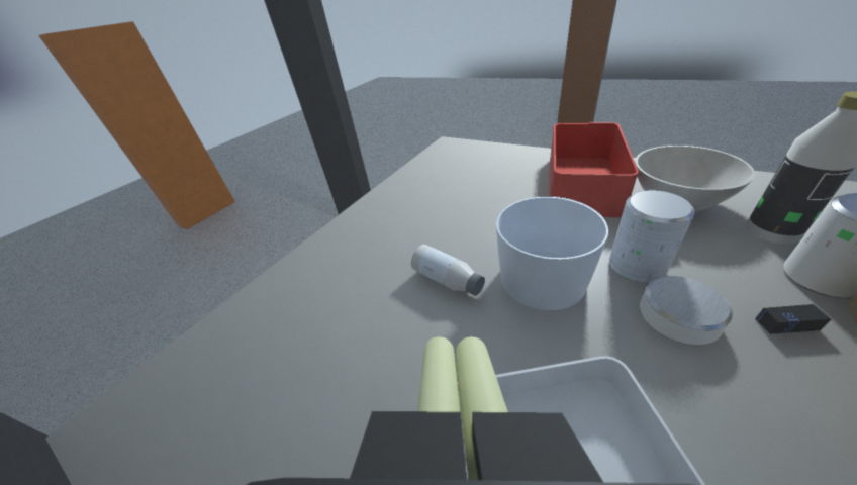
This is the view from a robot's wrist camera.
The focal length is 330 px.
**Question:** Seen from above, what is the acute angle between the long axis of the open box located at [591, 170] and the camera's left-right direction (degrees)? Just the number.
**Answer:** 74

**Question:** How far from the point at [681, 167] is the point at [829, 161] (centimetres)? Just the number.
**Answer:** 21

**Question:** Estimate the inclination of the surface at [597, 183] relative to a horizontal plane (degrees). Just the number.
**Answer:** 90

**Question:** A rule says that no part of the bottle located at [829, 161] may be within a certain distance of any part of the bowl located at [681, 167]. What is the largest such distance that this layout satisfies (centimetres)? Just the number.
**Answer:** 2

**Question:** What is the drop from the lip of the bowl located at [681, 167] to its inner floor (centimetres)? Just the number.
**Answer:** 7

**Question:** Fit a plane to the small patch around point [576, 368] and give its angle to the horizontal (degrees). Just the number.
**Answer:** 89

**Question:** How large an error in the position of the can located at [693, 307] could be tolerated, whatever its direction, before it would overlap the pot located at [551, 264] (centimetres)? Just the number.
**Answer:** 6

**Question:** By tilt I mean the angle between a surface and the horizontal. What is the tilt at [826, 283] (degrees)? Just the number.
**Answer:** 90

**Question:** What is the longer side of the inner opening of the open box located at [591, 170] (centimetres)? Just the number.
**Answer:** 23

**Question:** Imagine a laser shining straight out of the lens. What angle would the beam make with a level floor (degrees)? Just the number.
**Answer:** 38

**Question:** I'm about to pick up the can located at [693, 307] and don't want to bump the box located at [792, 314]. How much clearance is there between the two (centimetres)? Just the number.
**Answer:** 4

